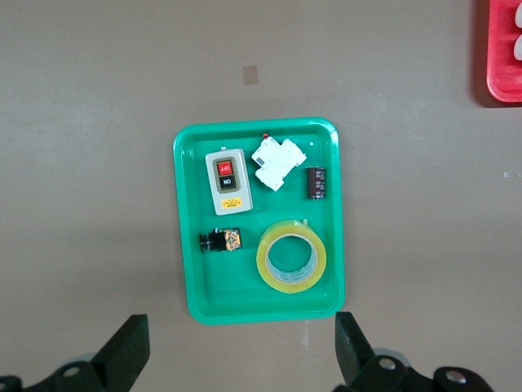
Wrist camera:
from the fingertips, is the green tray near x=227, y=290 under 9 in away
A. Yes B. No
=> B
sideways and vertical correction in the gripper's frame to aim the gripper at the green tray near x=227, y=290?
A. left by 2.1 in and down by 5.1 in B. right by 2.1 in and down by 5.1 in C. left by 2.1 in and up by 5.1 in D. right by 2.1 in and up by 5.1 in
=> A
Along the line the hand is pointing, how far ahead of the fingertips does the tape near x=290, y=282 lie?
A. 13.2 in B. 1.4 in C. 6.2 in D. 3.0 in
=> A
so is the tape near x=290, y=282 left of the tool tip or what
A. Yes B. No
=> B
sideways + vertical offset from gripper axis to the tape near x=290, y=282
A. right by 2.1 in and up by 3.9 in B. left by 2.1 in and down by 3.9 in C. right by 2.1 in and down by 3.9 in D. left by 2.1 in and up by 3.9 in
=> C
